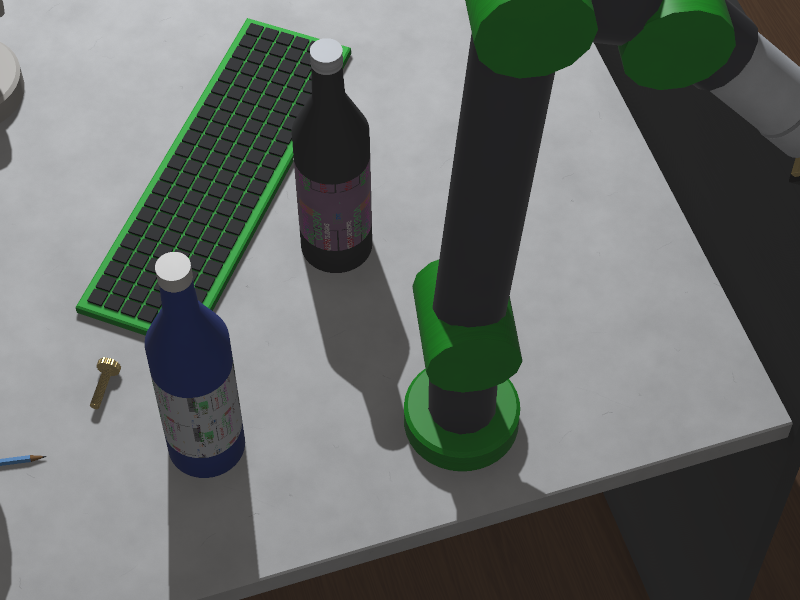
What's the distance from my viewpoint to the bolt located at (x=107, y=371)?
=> 1.74 m
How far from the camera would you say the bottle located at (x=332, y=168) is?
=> 1.68 m
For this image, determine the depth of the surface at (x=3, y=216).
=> 1.86 m
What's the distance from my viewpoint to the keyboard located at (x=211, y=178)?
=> 1.87 m
